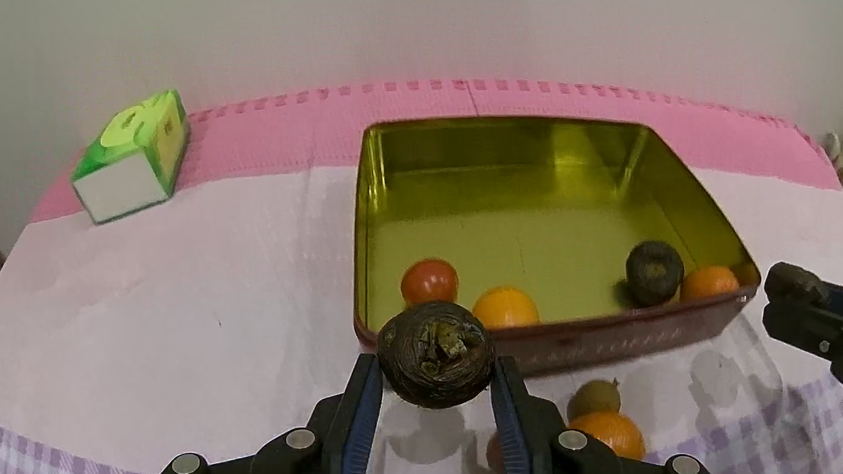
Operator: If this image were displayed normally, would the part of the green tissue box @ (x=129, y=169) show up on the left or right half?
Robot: left
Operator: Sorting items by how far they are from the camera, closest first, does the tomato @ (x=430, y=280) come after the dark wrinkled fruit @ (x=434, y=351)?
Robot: yes
